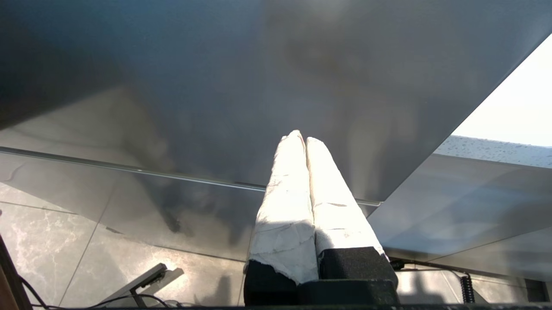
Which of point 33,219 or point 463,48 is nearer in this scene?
point 463,48

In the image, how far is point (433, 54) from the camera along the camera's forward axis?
0.612 feet

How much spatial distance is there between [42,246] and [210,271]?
67.5 centimetres

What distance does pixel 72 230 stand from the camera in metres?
1.127

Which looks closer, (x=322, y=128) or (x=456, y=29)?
(x=456, y=29)

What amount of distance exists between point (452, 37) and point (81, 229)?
136.4 cm

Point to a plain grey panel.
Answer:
[215, 86]

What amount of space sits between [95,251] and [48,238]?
0.657ft

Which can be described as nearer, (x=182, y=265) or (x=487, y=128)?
(x=487, y=128)

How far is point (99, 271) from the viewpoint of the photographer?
1.056 m

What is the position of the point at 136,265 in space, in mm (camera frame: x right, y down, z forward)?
(-539, 409, 1070)

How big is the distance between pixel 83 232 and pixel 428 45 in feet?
4.402

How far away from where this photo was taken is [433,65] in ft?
0.636

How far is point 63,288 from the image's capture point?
1.026m

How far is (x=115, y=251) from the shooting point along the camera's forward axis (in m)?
1.094

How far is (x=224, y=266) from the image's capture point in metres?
1.077

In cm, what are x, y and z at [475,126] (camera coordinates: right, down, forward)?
(20.6, -3.4, 28.8)

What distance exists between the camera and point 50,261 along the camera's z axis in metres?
1.064
